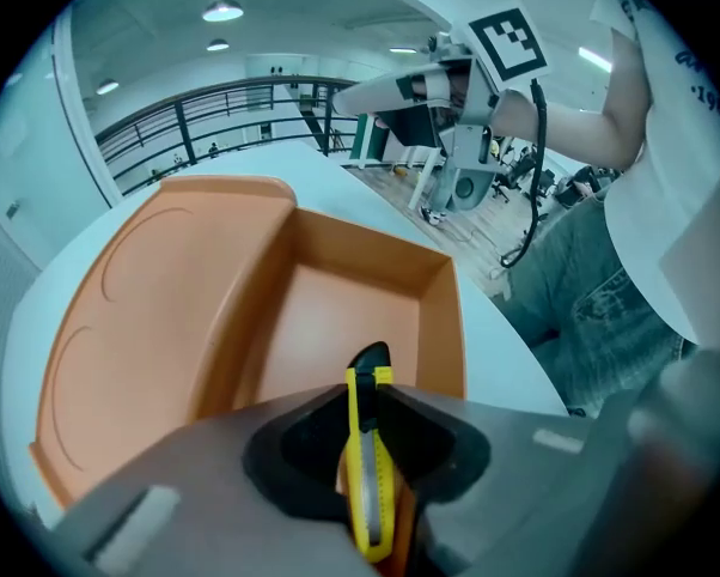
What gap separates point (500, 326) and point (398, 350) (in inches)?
5.47

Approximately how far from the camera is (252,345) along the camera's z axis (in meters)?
0.111

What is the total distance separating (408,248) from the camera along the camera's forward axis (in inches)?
5.26

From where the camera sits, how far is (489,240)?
1.638 m

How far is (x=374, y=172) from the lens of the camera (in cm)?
198.3

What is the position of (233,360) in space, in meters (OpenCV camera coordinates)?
(-0.070, 0.040, 0.084)

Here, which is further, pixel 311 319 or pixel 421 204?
pixel 421 204

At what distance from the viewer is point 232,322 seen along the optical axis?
2.94 inches

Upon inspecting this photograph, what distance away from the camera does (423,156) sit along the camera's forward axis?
7.096 feet

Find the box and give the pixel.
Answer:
[154,309]

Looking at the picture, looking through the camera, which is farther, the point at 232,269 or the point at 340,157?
the point at 340,157

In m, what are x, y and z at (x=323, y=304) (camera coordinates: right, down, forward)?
(-0.030, 0.013, 0.145)

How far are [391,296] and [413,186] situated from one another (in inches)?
88.40

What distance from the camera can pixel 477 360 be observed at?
0.494ft

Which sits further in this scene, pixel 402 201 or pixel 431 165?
pixel 402 201

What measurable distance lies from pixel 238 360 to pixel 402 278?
14.0cm

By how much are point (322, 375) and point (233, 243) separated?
101 mm

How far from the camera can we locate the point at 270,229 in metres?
0.098

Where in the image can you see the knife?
(368, 478)
